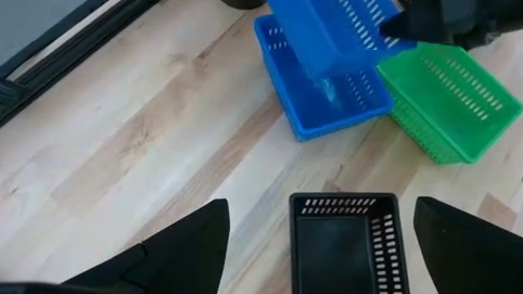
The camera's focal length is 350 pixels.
### Is the blue basket at (328, 104) left or right of the robot hand?
right

### How far forward along the tool axis does the blue basket at (328, 104) sit relative to the gripper's fingertips (millimeters)? No need to be exact. Just the number.
333

